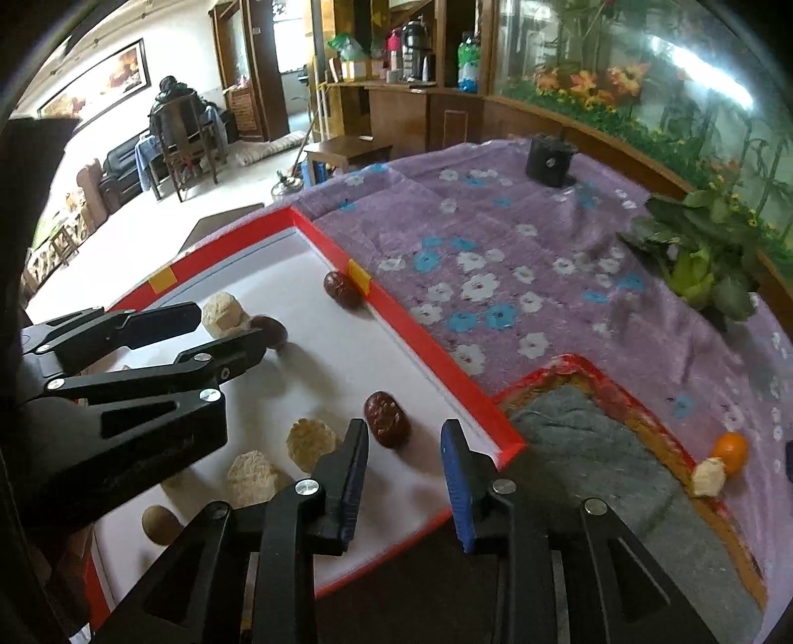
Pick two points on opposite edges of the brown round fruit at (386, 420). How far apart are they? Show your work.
Physical span: about 2.7 cm
Endpoints: (371, 395), (401, 444)
Span in pixels = sqrt((401 - 371)^2 + (444 - 395)^2) = 57 px
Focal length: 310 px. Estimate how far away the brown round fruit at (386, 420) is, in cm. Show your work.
Depth = focal length * physical span / span in pixels = 310 * 2.7 / 57 = 14.7 cm
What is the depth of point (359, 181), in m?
0.295
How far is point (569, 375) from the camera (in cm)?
16.1
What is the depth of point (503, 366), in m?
0.175
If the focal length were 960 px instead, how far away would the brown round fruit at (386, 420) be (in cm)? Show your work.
Depth = focal length * physical span / span in pixels = 960 * 2.7 / 57 = 45.5 cm
